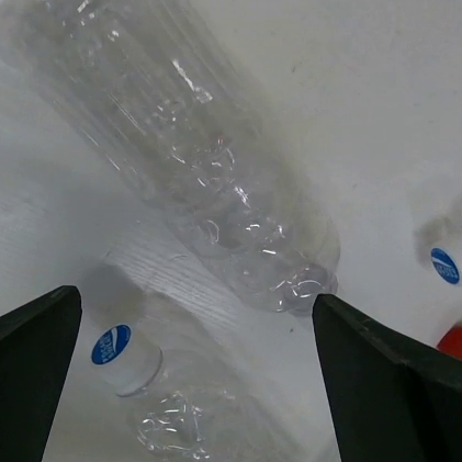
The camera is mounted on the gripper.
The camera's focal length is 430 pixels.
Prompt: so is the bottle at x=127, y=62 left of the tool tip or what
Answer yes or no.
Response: Yes

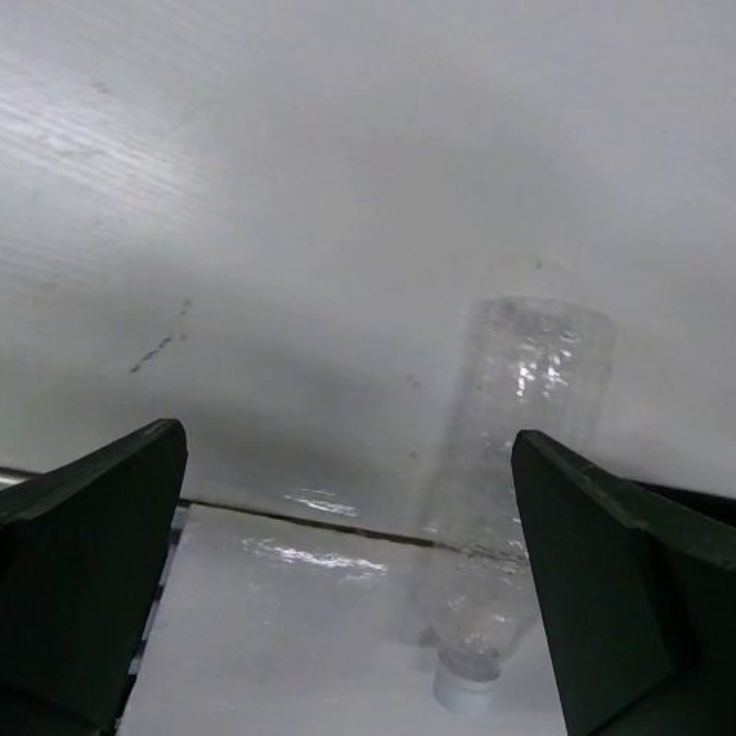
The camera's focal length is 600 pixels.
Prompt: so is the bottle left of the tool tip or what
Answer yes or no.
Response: No

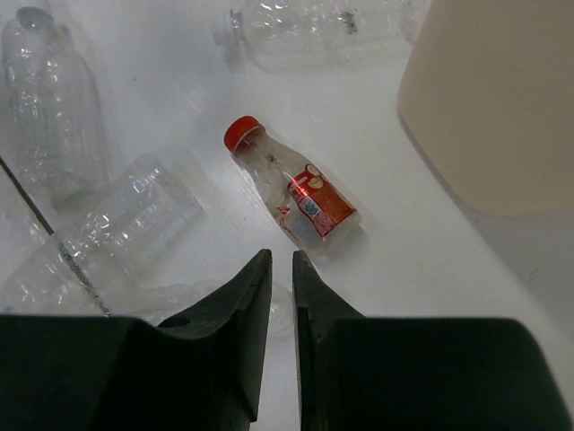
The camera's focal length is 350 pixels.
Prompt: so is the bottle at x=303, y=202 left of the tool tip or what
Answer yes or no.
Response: No

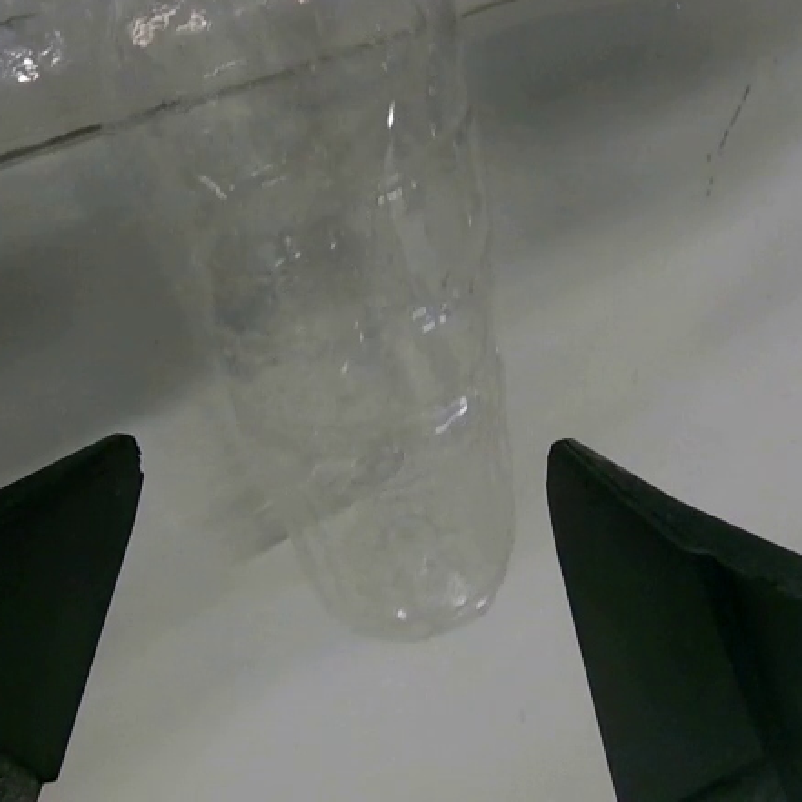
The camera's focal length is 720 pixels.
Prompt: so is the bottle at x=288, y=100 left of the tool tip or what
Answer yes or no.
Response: Yes

